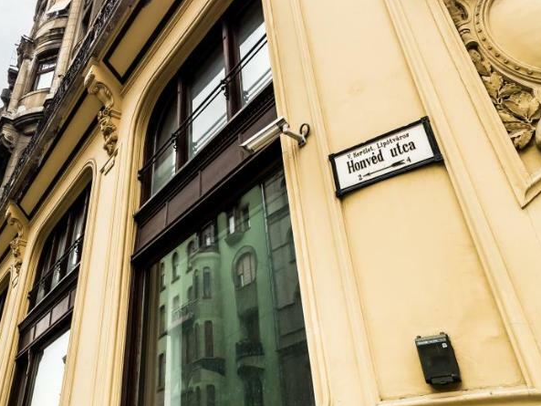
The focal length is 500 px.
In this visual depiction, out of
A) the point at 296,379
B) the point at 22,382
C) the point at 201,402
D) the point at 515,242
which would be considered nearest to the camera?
the point at 515,242

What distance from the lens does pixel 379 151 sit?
152 inches

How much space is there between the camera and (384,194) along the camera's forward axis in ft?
12.2

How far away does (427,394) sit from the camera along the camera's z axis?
3035 mm

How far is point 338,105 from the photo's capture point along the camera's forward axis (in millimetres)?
4263

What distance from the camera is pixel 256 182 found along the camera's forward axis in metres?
5.20

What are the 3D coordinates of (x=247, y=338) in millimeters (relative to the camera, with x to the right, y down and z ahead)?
(-248, 1187, 4589)

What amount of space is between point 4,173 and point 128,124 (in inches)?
481

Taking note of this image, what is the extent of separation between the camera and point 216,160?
19.1ft

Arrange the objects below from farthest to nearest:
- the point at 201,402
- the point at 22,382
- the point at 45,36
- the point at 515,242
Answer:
the point at 45,36 → the point at 22,382 → the point at 201,402 → the point at 515,242

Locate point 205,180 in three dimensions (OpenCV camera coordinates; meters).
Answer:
(-0.80, -0.28, 5.84)

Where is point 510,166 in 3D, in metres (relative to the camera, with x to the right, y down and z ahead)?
(1.45, -0.26, 3.48)

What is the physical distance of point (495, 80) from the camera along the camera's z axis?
3.87 metres

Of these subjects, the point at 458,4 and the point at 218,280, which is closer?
the point at 458,4

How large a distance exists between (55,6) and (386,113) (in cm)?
2207

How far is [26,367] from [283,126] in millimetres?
7832

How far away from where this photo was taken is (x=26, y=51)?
2078 cm

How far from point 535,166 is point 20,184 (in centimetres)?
1030

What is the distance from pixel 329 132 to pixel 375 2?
4.40 ft

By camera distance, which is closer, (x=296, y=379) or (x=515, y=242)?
(x=515, y=242)

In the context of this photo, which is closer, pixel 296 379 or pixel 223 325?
pixel 296 379

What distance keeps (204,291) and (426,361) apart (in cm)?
274

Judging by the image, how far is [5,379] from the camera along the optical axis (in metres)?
9.59
